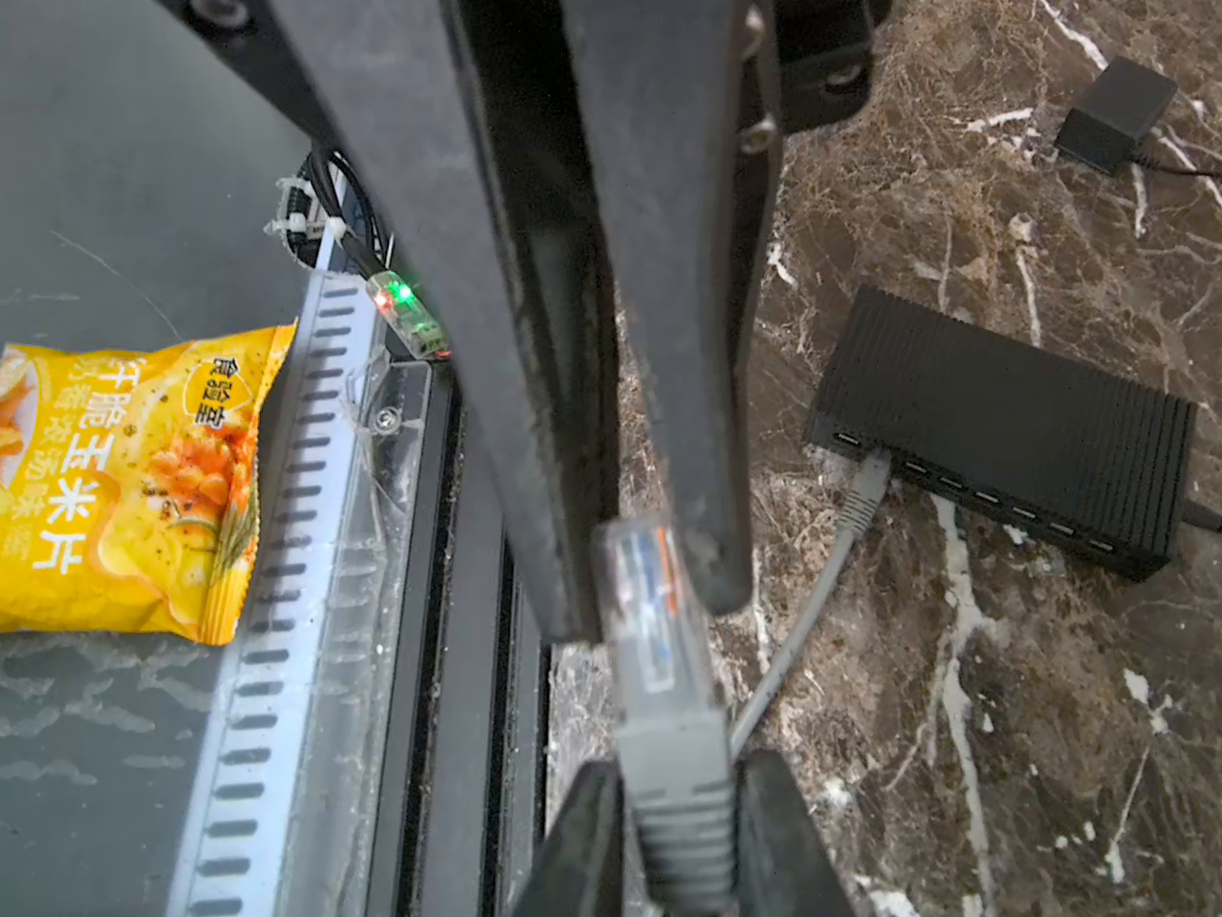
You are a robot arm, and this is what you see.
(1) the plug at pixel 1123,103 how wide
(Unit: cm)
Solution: about 3.7 cm
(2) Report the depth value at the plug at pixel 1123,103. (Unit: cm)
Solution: about 36.7 cm
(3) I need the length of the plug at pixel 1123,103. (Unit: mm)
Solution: about 55 mm
